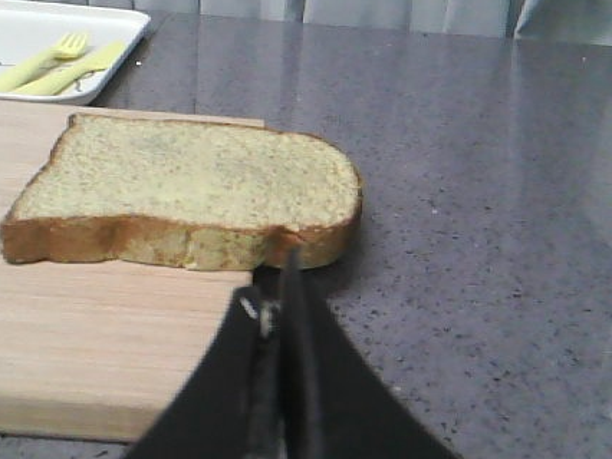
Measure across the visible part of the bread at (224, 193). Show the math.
Physical span ≈ 14.0 cm
Edge pixels: (26, 187), (360, 198)
Span in pixels = √((360 - 26)² + (198 - 187)²) = 334 px
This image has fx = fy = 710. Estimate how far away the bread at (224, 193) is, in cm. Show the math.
Depth = focal length · physical span / span in pixels = 710 · 14.0 / 334 = 29.8 cm
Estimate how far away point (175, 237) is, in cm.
27.1
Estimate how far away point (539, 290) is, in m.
0.306
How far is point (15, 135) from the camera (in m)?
0.382
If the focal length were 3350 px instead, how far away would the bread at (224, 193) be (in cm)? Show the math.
Depth = focal length · physical span / span in pixels = 3350 · 14.0 / 334 = 140.4 cm
